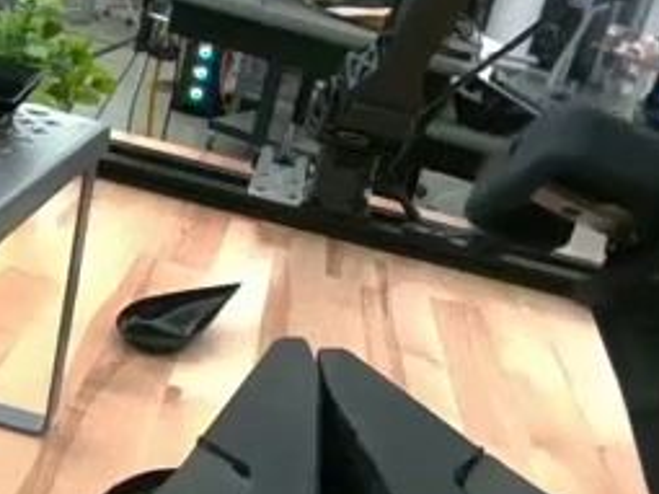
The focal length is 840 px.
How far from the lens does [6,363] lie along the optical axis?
442 mm

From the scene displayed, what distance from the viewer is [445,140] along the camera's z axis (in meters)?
1.044

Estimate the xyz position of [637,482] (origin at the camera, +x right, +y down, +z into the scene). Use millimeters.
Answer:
(178, 138, 510)

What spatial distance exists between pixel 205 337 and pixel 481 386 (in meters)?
0.186

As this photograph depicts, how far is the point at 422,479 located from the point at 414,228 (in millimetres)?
705

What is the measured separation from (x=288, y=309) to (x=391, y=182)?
0.255 metres

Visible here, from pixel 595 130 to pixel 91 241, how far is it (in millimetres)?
443

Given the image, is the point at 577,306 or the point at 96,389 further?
the point at 577,306

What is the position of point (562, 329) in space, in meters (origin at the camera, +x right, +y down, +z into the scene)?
(0.185, 0.066, 0.695)

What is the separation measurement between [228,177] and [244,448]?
0.719 meters

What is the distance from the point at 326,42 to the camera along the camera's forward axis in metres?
1.043

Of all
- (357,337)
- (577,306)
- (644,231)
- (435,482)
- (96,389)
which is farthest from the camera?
(577,306)

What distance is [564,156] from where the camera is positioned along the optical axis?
24.6cm

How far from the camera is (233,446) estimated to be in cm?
7.6

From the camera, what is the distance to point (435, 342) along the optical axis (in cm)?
61.0

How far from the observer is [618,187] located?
9.82 inches

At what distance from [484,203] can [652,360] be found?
0.231ft

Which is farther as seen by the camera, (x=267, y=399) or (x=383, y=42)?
(x=383, y=42)

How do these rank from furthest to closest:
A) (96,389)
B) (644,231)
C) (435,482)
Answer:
(96,389) → (644,231) → (435,482)

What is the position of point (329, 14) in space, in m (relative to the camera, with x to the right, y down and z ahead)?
(-0.003, -0.317, 1.140)

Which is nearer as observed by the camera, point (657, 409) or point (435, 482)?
point (435, 482)

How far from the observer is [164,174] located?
2.440ft

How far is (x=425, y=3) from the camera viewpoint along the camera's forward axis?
651 mm
